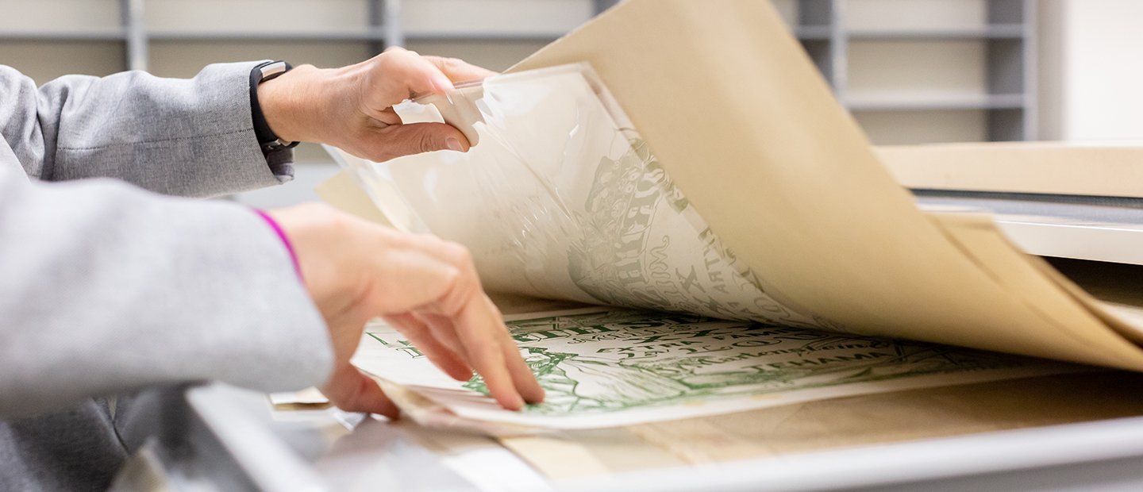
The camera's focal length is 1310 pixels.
the translucent glassine sheet seen at column 567, row 205 depth from viewpoint = 80.3 centimeters.
